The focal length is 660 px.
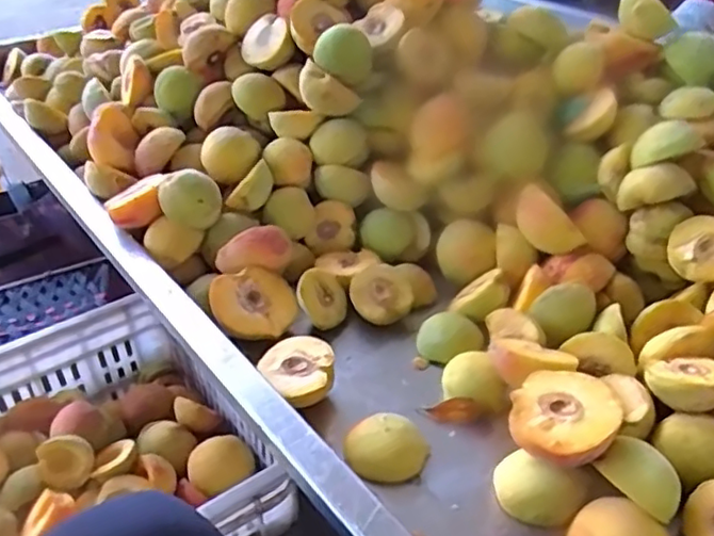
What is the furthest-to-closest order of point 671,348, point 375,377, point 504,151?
1. point 504,151
2. point 375,377
3. point 671,348

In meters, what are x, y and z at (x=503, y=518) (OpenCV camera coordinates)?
(0.100, 0.171, 0.453)

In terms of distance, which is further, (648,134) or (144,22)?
(144,22)

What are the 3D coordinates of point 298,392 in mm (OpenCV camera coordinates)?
(-45, 96, 514)

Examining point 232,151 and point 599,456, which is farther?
point 232,151

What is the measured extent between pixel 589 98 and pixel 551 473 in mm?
384

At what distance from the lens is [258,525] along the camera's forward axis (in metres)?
0.66

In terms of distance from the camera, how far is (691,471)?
44.6 centimetres

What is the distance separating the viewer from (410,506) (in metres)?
0.46

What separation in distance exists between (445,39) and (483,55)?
4.7 cm

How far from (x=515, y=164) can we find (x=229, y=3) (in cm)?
38.4

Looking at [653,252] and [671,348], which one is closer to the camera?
[671,348]

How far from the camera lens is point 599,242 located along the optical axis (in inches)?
25.00

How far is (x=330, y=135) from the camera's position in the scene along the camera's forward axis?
0.71 m

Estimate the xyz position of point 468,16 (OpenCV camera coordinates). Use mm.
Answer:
(122, -274, 722)

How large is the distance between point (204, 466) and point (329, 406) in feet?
0.86

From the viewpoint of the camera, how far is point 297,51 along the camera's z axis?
2.412ft

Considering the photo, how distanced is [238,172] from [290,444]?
0.37 m

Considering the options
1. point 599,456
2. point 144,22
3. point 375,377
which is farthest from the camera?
point 144,22

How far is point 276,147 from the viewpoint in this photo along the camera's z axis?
712 mm

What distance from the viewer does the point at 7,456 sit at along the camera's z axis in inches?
28.94

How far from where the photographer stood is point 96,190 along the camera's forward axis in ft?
2.40

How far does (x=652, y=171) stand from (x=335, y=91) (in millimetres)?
328
